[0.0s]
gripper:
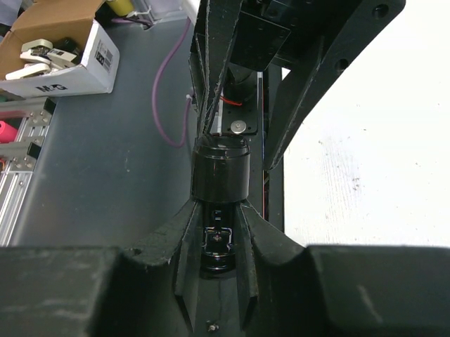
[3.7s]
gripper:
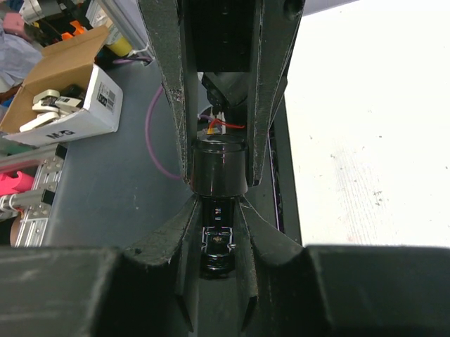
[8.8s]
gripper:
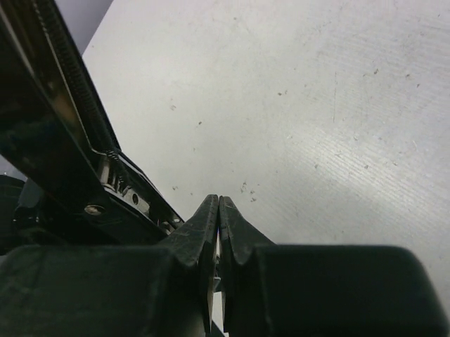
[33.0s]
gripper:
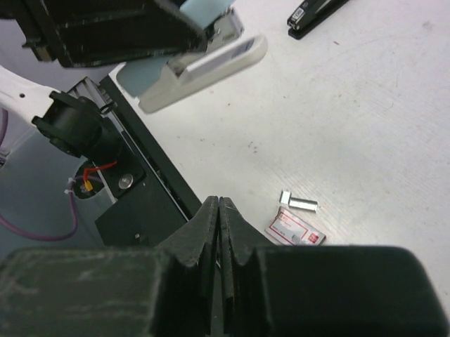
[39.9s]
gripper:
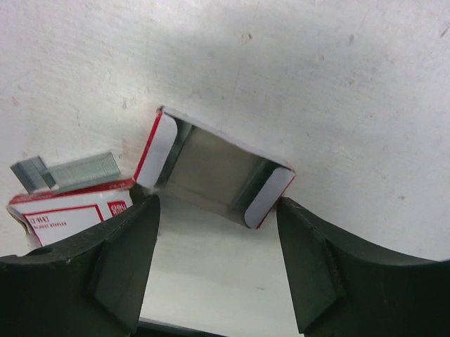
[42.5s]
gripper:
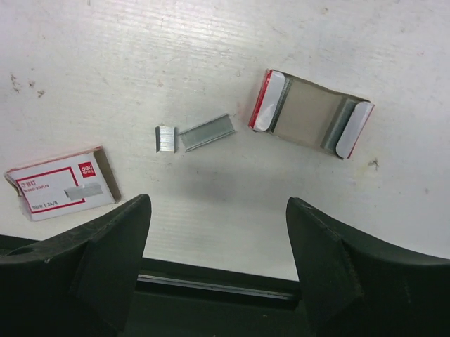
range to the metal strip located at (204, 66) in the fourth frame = 17.7 cm.
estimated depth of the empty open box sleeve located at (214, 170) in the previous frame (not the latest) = 14.0 cm.
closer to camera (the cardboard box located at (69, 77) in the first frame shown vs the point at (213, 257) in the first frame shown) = The point at (213, 257) in the first frame shown.
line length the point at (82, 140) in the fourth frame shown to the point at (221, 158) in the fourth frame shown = 21.8 cm.
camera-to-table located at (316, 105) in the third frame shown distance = 25.2 cm.
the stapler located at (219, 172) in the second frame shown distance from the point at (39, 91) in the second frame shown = 77.2 cm.
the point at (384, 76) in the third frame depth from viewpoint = 22.7 cm.
